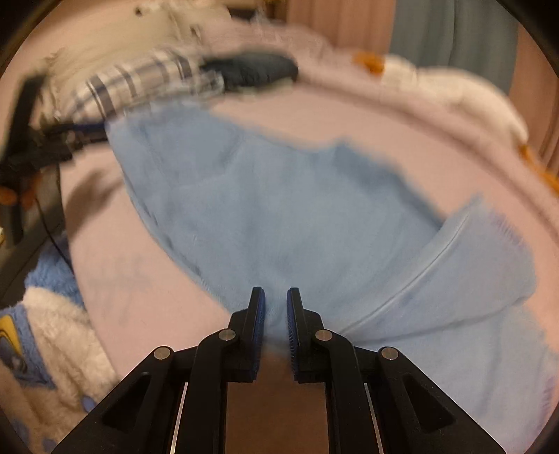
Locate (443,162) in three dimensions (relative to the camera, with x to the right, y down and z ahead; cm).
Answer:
(26.7, -12.4, 26.1)

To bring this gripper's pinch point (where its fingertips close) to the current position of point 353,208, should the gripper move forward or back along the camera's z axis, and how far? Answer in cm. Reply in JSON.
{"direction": "forward", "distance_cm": 2.7}

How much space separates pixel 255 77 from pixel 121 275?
1.510ft

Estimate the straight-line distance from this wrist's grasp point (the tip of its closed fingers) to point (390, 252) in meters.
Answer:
0.079

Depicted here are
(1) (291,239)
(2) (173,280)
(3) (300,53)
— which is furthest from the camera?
(3) (300,53)

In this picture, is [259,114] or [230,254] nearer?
[230,254]

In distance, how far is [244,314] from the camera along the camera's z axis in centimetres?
8.7

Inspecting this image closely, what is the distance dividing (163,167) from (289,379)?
208 mm

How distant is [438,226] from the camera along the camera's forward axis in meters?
0.149

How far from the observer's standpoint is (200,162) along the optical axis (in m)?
0.191

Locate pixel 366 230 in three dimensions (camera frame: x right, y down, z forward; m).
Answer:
(0.062, -0.005, 0.144)

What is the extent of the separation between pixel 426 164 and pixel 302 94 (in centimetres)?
35.0

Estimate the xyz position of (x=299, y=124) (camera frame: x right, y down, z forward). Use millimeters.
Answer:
(30, -169, 290)

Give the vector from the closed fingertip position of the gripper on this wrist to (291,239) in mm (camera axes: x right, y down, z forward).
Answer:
(6, -35, 12)

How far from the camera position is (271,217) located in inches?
6.01

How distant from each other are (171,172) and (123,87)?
50.8cm

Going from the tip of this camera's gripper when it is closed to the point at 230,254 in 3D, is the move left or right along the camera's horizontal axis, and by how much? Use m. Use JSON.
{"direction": "left", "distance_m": 0.033}

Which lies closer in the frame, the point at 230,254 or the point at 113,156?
the point at 230,254

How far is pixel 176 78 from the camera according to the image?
45.6 cm

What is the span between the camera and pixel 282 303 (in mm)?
115

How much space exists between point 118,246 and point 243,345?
0.135 meters

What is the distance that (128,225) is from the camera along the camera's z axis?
0.148 m

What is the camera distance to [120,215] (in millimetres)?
155

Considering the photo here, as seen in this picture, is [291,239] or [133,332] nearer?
[133,332]

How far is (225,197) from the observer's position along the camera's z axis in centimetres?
16.5

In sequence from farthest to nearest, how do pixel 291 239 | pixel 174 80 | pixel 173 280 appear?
pixel 174 80 > pixel 291 239 > pixel 173 280

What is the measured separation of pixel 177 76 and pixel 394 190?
66.4cm
